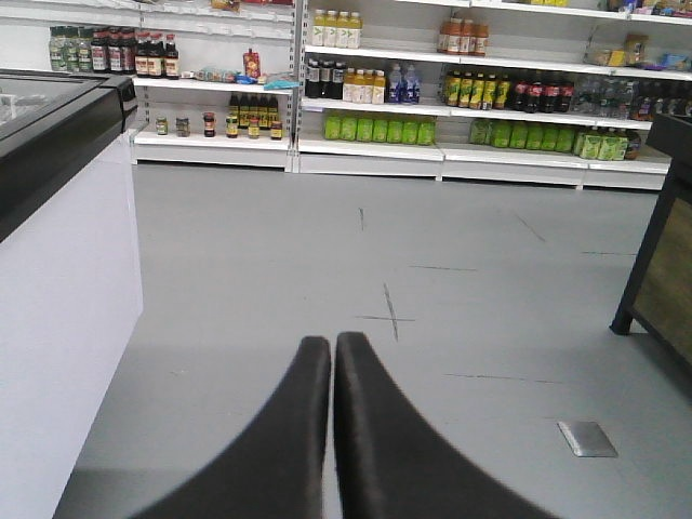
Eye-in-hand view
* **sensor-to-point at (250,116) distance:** 3.32 m
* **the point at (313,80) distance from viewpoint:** 3.19 m
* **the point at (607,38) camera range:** 3.41 m
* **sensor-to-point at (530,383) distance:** 1.59 m
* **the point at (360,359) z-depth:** 0.12 m
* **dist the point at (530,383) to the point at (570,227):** 1.41 m
